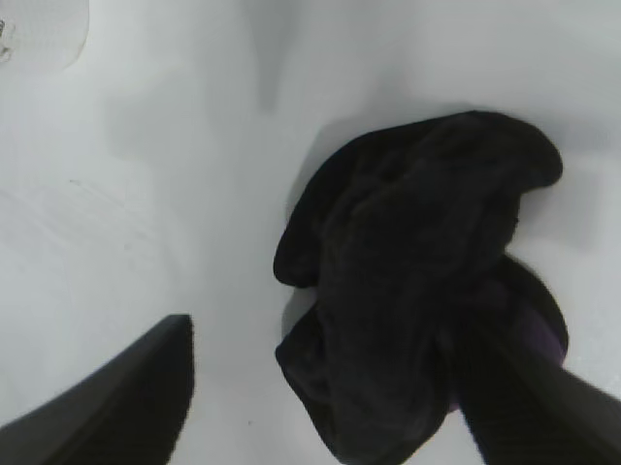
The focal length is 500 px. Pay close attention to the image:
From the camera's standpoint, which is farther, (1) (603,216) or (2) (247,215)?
(2) (247,215)

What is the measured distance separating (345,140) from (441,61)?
4.3 centimetres

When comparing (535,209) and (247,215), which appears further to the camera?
(247,215)

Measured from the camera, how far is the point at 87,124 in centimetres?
23.1

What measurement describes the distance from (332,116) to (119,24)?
0.106 meters

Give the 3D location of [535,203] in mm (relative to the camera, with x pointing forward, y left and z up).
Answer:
(165, -73, 6)

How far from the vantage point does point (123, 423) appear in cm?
8.3

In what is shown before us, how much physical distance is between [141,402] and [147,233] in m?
0.147

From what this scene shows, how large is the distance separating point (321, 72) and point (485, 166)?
8.1 cm

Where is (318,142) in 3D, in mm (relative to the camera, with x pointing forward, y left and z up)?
(191, -2, 30)

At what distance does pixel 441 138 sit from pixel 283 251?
0.076 metres

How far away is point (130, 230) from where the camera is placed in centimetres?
23.1

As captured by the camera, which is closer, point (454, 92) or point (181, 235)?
point (454, 92)

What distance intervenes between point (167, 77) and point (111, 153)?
0.046 m

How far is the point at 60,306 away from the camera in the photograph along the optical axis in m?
0.254

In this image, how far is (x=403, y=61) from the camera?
0.175m

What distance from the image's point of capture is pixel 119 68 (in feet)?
0.722

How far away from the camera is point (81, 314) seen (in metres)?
0.249

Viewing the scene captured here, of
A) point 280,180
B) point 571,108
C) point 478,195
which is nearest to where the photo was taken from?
point 478,195

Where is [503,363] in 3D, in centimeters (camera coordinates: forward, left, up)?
(9.4, -3.6, -2.7)

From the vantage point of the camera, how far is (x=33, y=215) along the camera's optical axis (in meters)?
0.252

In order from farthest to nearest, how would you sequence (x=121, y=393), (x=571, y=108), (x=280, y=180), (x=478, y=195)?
1. (x=280, y=180)
2. (x=571, y=108)
3. (x=478, y=195)
4. (x=121, y=393)

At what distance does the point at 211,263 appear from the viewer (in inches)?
8.54
